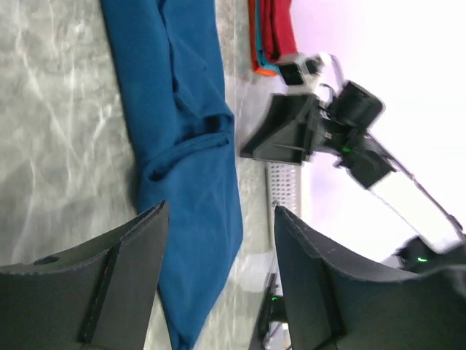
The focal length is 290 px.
Looking at this frame, should the TCP go left to align with the blue cloth seen at <164, 41>? Yes or no? Answer: yes
How deep is the blue cloth seen at <164, 41> relative to the fingertips, in the gripper's pointing direction (centimeters)? Leave out the unit. Answer: 11.4
